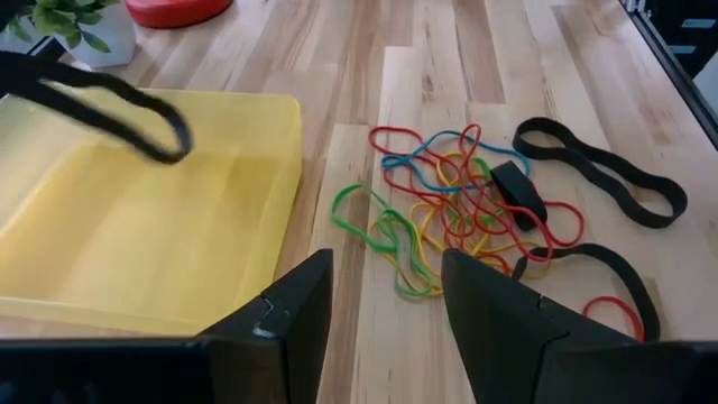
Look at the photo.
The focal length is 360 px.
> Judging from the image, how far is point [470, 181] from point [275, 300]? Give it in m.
0.269 metres.
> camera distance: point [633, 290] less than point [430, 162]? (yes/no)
Yes.
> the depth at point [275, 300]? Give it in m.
0.072 metres.
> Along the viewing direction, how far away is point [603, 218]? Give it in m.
0.293 metres.
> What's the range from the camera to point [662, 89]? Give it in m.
0.385 metres.
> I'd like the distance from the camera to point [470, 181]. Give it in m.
0.314 metres.
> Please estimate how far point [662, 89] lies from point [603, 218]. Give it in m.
0.206 metres.
